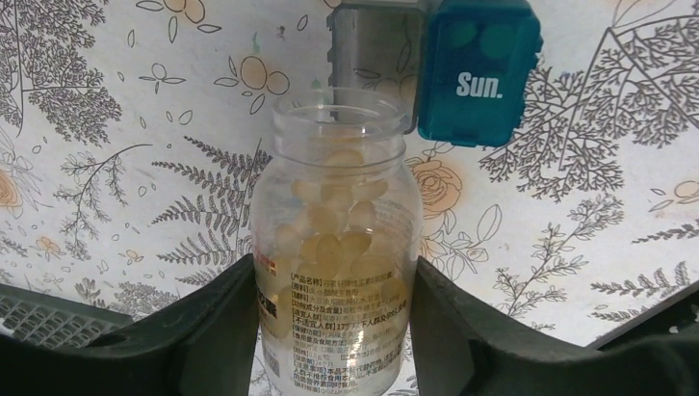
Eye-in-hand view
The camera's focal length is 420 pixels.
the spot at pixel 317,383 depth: 0.121 m
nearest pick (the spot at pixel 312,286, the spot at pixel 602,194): the spot at pixel 312,286
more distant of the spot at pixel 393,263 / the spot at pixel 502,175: the spot at pixel 502,175
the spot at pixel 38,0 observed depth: 0.159 m
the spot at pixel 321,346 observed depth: 0.115 m
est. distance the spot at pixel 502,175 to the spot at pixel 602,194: 0.037 m
